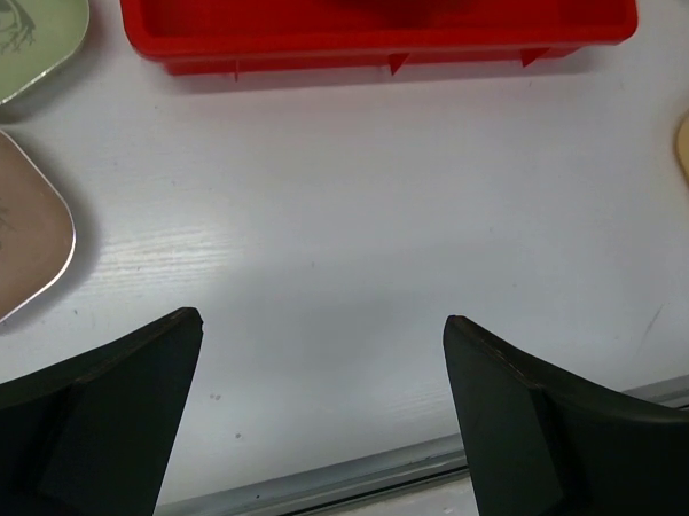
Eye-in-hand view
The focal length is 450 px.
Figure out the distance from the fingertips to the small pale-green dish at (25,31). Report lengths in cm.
37.7 centimetres.
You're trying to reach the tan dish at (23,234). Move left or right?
Left.
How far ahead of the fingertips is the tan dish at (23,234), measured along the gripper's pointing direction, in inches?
6.3 inches.
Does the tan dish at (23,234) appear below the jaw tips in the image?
No.
